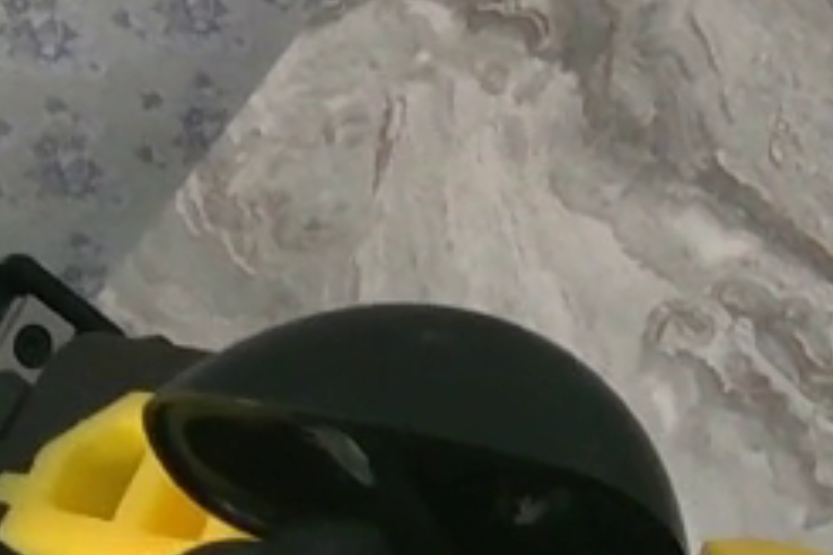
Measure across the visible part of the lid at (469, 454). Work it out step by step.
Real size ≈ 4.0 cm
Edges: (187, 370), (677, 516)
Size in pixels = √((677 − 187)² + (516 − 370)²) = 511 px
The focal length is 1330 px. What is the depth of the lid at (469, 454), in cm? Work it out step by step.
Depth = focal length × real size / size in pixels = 1330 × 4.0 / 511 = 10.4 cm
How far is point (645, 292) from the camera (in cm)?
49.5
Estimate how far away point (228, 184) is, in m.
0.690
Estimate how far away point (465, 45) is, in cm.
62.5
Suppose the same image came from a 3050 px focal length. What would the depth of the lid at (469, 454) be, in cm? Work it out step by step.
Depth = focal length × real size / size in pixels = 3050 × 4.0 / 511 = 23.9 cm
